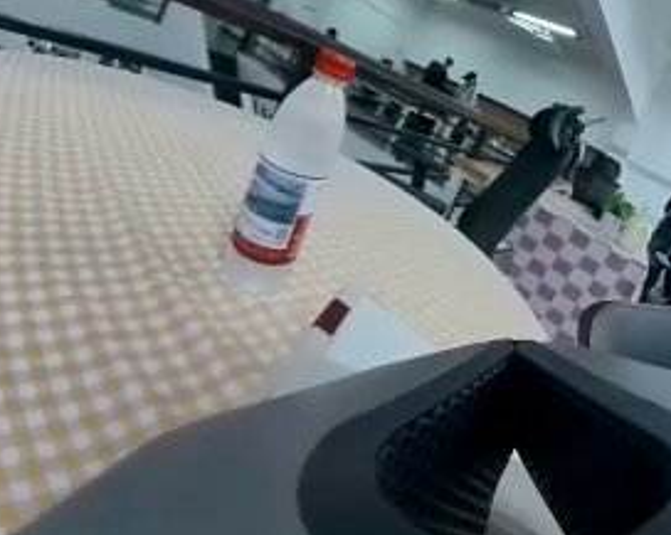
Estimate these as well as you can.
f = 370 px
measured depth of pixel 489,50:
5.00 m
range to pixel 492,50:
4.98 m
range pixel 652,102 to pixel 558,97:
1.51 m
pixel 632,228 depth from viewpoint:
1.23 m
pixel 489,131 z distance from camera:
1.90 m
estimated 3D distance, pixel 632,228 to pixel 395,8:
6.44 m
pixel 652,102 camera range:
3.65 m
